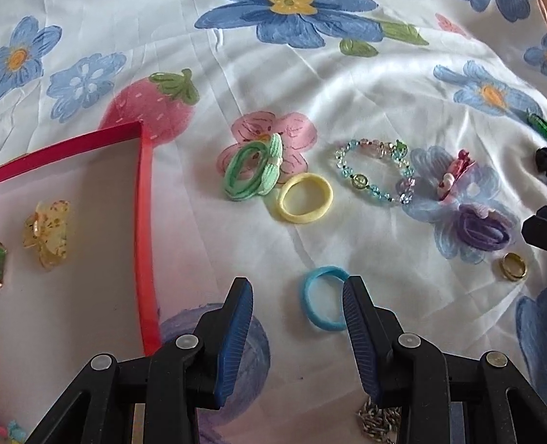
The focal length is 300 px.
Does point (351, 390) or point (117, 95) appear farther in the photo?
point (117, 95)

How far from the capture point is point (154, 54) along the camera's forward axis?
0.30 metres

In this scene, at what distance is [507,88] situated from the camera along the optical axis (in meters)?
0.29

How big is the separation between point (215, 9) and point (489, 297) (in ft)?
1.52

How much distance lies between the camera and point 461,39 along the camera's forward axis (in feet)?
1.23

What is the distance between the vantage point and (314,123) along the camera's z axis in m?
0.24

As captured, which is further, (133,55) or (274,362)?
(133,55)

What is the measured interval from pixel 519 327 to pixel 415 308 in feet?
0.27

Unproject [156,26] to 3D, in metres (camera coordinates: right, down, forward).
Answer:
(-0.168, -0.265, 0.323)

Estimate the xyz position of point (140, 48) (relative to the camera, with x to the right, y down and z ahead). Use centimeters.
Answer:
(-17.4, -21.6, 30.4)

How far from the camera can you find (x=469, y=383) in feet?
0.19

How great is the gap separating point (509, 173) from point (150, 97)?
359 mm

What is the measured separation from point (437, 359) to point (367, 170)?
0.17 meters

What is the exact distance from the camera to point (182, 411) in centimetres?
5.4

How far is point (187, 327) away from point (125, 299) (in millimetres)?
39

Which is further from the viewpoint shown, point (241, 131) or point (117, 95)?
point (117, 95)

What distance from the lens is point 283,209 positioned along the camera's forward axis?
19.7 centimetres

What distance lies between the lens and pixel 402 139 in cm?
23.0

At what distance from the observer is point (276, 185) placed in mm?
211

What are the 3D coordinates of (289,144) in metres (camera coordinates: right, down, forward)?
(0.012, -0.061, 0.228)

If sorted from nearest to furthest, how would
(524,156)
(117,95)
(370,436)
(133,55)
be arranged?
(370,436) < (524,156) < (117,95) < (133,55)

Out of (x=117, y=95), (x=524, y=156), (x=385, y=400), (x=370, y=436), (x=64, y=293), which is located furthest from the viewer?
(x=117, y=95)

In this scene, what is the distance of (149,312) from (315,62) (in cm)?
28.1
